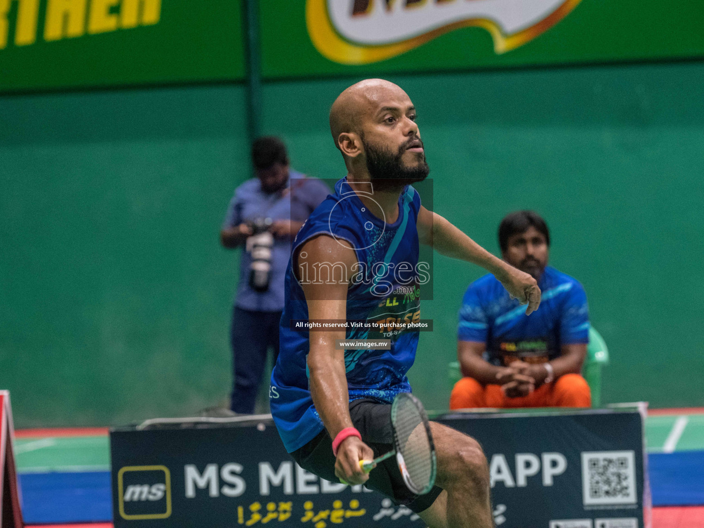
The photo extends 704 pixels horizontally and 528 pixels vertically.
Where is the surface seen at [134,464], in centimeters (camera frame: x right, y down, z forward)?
(-94, 87, 667)

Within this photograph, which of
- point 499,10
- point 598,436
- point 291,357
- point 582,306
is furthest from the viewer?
point 499,10

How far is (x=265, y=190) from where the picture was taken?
9.67m

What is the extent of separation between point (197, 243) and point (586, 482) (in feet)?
24.1

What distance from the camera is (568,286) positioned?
305 inches

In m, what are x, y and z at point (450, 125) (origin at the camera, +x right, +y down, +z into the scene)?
(0.84, -1.18, 13.10)

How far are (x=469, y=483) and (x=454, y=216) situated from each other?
9258 mm

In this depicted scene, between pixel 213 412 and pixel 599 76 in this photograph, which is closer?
pixel 213 412

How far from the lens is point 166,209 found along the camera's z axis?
13385 millimetres

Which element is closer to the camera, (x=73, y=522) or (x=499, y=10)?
(x=73, y=522)

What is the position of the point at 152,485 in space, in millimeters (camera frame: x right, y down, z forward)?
(-858, 955, 6630)

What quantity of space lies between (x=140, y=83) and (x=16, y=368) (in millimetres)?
2753

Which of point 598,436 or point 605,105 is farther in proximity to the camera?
point 605,105

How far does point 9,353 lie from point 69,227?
4.10ft

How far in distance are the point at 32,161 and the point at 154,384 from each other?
2220 mm

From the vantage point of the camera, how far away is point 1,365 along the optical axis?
44.6ft

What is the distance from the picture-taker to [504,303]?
7.75m

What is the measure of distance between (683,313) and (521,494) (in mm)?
6924

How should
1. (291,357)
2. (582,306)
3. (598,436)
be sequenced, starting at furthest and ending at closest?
(582,306), (598,436), (291,357)

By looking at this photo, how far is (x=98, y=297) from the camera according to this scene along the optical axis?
1351 centimetres

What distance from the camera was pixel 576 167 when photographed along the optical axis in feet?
42.6

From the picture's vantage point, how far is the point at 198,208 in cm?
1334

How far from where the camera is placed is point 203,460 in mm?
6645
